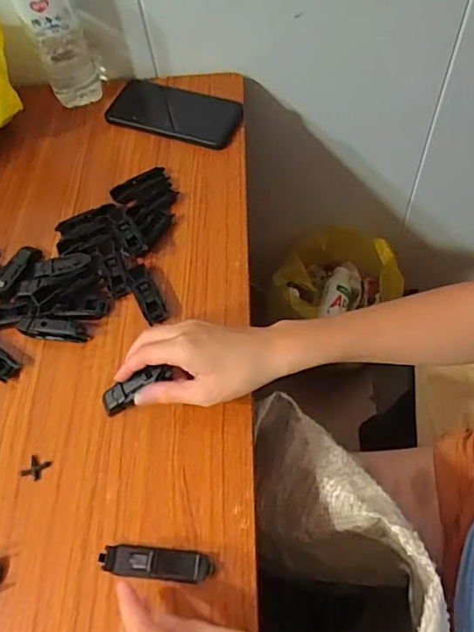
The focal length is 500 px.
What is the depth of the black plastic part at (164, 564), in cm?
35.5
